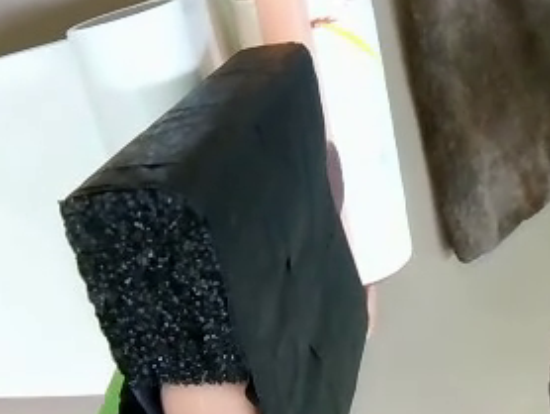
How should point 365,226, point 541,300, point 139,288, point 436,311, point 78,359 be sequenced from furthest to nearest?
point 541,300 > point 436,311 > point 365,226 > point 78,359 > point 139,288

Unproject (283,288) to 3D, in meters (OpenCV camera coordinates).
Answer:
(0.001, 0.013, 0.118)

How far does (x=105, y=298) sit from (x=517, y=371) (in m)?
0.36

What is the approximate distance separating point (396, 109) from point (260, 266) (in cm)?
21.4

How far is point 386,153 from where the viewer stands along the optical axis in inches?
9.27

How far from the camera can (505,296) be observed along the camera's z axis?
1.252 feet

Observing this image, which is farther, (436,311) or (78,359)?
(436,311)

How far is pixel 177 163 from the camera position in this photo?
0.10m

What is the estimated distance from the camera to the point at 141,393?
0.10 m

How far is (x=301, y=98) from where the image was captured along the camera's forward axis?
147mm

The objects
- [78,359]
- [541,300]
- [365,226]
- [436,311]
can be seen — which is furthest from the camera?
[541,300]

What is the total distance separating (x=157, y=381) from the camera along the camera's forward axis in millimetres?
102

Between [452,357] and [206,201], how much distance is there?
29.9 cm

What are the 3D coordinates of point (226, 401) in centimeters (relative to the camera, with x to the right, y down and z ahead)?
(-0.7, 2.8, 10.2)

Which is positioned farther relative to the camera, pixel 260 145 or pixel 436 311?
pixel 436 311

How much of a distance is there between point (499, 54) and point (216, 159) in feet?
0.86

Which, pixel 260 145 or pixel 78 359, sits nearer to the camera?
pixel 260 145

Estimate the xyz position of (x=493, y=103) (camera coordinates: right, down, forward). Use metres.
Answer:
(0.104, -0.048, 0.330)

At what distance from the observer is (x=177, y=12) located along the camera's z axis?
145 mm

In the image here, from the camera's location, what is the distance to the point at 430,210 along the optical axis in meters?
0.33

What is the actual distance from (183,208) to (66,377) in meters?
0.14

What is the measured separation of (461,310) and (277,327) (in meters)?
0.27

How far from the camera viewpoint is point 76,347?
7.84 inches
